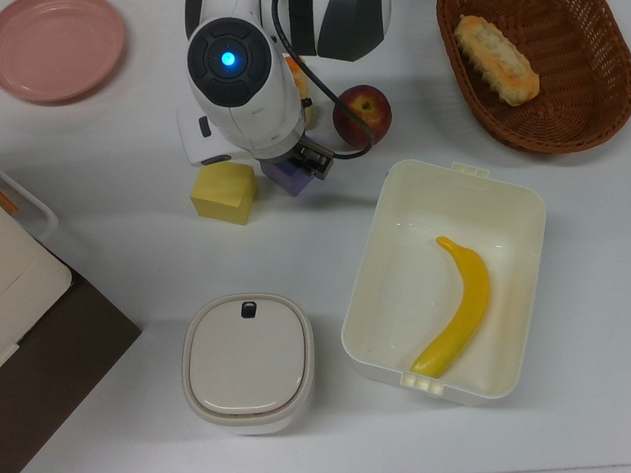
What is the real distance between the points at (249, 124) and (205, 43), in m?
0.08
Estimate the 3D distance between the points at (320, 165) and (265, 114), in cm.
21.2
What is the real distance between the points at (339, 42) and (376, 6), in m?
0.05
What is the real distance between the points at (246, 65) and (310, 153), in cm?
25.2
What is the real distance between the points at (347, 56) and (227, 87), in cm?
14.2
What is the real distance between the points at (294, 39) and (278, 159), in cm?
17.1
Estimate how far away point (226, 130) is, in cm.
60.9
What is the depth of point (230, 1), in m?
0.57
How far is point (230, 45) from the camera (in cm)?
54.8
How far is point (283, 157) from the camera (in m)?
0.75
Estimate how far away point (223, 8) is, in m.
0.57
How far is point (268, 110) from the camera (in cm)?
57.8
